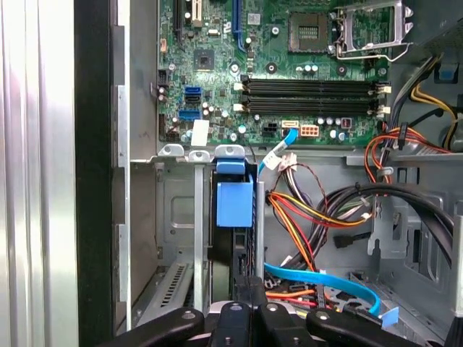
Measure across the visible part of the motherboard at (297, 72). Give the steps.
Actual size ≈ 24.6 cm
Endpoints: (158, 71), (388, 73)
Apparent size = √((388 - 158)² + (73 - 71)²) = 230 px
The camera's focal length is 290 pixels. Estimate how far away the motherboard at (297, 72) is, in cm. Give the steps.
Distance = focal length · actual size / apparent size = 290 · 24.6 / 230 = 31.0 cm
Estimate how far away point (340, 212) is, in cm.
31.1
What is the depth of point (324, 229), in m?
0.27
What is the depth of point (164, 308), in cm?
21.8
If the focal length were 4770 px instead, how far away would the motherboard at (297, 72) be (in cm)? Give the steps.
Distance = focal length · actual size / apparent size = 4770 · 24.6 / 230 = 510.2 cm
